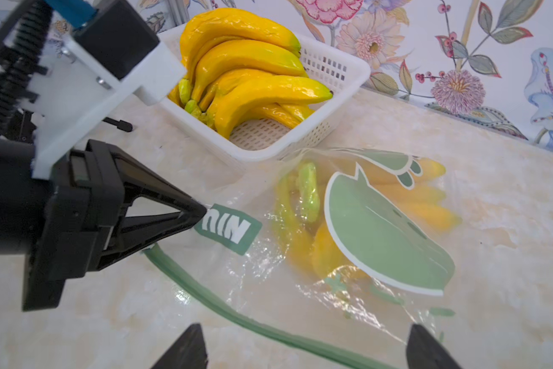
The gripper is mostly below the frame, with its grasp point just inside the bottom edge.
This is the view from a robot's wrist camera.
1. Robot, how far are your fingertips from the banana at [233, 54]? Measure in centimeters. Just the number.
43.8
2. Robot, how far are your fingertips from the white basket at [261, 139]? Measure in centimeters. Just the number.
40.4
